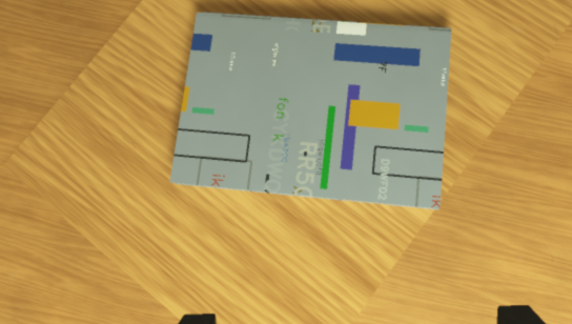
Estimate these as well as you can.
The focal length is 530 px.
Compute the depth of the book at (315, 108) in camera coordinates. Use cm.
Around 35.4 centimetres.
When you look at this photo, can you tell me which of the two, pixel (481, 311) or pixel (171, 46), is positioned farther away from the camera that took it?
Pixel (171, 46) is deeper.
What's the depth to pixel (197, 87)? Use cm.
Estimated at 37.0 centimetres.
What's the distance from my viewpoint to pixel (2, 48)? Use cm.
Around 41.0 centimetres.
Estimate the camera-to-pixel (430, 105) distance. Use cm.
It's about 34.2 centimetres away.
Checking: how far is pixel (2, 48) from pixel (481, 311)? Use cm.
The distance is about 38.4 centimetres.
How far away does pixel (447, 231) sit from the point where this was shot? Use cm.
Estimated at 33.9 centimetres.
